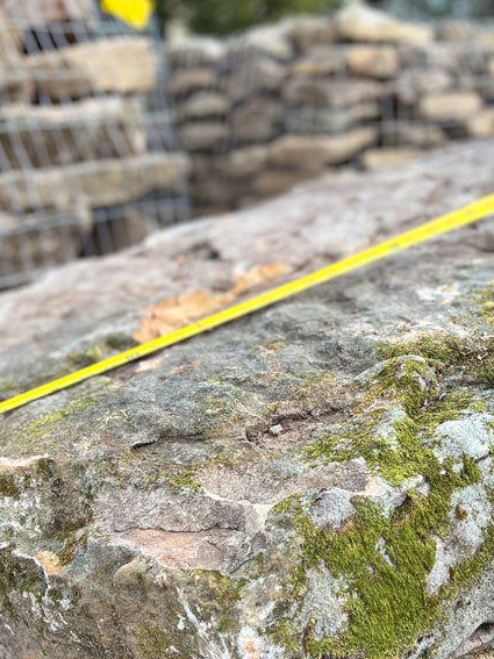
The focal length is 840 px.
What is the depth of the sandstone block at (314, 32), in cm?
638.3
